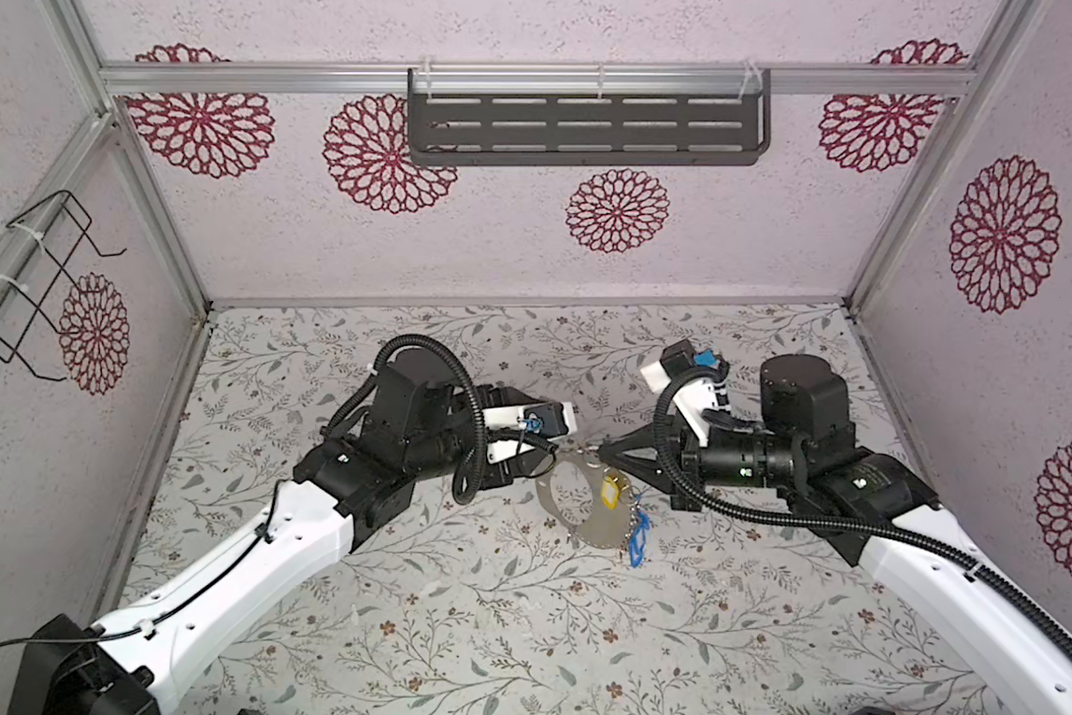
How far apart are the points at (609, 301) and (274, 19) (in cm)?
70.1
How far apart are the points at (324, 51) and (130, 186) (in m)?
0.37
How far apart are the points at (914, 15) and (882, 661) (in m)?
0.82
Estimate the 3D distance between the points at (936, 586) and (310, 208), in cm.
98.0
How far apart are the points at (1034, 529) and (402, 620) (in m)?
0.81
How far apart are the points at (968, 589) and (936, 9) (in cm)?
78.5
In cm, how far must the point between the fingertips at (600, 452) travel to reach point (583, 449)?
1.9
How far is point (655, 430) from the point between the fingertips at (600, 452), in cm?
6.5
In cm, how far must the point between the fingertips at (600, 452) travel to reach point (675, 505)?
9.4
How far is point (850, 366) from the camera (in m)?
1.15
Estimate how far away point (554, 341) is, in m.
1.19
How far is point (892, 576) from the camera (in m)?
0.52
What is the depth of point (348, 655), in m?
0.85
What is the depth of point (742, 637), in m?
0.87
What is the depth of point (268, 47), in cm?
92.8
